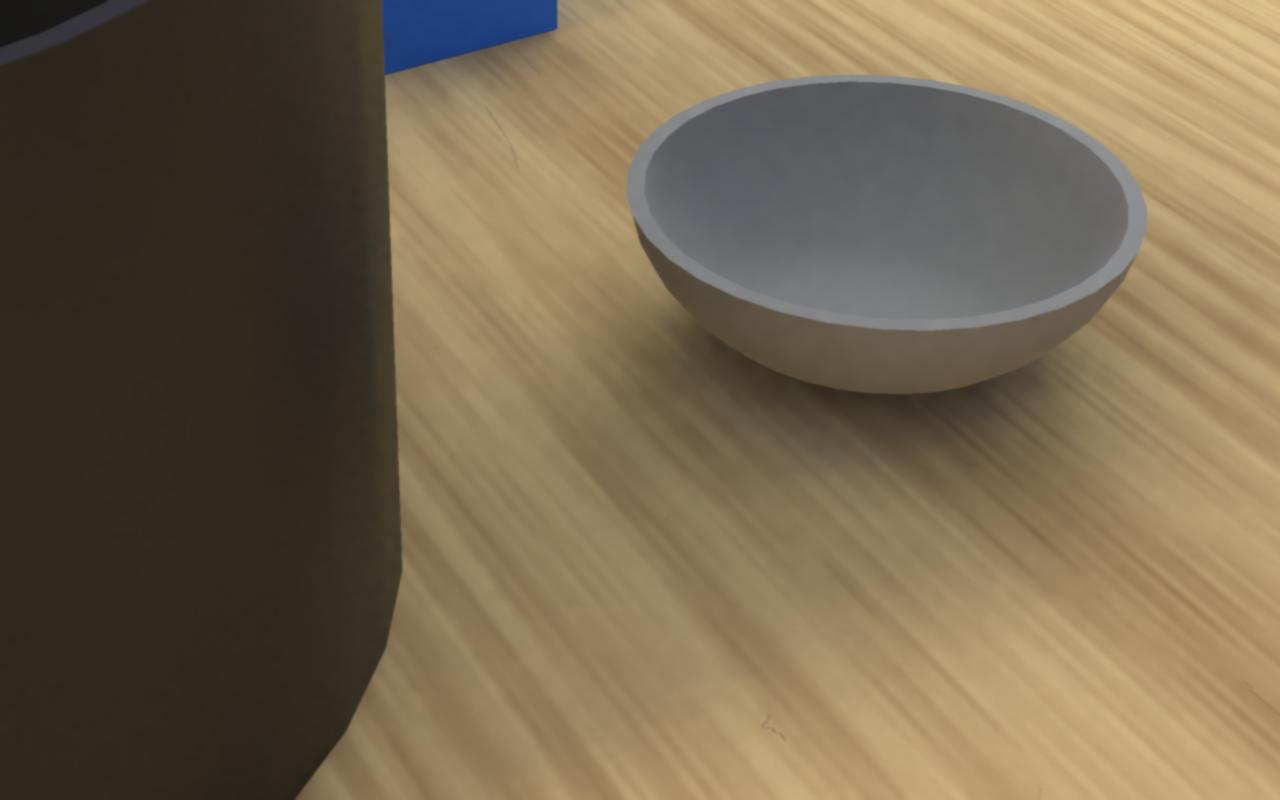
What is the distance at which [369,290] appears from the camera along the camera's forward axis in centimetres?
24.8

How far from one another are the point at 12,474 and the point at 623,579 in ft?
0.390

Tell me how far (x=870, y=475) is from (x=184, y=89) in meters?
0.154

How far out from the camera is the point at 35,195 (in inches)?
7.14

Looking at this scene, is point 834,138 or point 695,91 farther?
point 695,91

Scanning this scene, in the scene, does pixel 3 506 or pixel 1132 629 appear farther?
pixel 1132 629

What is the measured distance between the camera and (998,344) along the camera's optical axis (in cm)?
30.8

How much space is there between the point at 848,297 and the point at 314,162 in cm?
15.1

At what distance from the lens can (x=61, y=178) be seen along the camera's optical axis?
18.3cm

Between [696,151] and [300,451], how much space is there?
0.472 ft

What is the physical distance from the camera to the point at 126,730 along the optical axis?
0.222m

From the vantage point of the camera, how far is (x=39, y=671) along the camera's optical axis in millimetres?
208

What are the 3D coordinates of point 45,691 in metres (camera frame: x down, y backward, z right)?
(0.030, -0.210, -0.062)

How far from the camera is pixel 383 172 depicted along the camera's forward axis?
254 millimetres

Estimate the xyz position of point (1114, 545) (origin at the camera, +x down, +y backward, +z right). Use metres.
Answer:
(0.022, -0.304, 0.072)

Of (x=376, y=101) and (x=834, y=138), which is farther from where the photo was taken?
(x=834, y=138)

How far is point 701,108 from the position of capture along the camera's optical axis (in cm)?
36.0
